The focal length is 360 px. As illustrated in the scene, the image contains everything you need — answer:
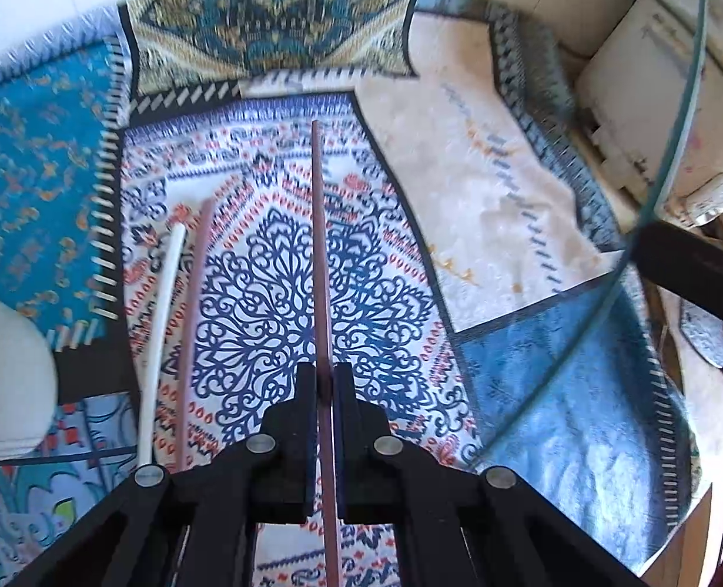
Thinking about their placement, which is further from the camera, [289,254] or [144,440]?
[289,254]

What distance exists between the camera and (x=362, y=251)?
0.201m

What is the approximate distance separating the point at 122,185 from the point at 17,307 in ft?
0.326

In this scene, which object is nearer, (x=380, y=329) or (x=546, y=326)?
(x=380, y=329)

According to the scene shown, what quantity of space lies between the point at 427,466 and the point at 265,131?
0.713 ft

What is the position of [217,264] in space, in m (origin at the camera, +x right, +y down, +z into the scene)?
(-0.075, -0.015, 0.179)

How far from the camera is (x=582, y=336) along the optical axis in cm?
23.0

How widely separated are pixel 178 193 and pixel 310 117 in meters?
0.105

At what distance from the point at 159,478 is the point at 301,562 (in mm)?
124

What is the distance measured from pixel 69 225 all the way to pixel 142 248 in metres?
0.056

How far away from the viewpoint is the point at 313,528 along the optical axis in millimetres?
148

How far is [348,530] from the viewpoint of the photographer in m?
0.152

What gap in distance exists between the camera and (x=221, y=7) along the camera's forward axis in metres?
0.194

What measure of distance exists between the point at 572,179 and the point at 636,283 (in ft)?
0.380

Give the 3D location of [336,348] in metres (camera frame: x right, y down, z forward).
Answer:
(-0.012, 0.028, 0.182)

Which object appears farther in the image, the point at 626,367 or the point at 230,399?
the point at 626,367

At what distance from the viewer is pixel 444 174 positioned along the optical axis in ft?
0.782

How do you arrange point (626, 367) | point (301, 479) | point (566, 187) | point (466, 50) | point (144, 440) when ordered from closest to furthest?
1. point (301, 479)
2. point (144, 440)
3. point (626, 367)
4. point (566, 187)
5. point (466, 50)

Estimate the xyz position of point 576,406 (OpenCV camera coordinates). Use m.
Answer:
(0.151, 0.079, 0.211)

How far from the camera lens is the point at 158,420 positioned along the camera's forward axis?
145 millimetres

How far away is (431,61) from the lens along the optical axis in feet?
0.951

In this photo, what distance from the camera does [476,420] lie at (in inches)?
7.42

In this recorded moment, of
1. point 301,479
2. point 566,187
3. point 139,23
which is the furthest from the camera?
point 566,187
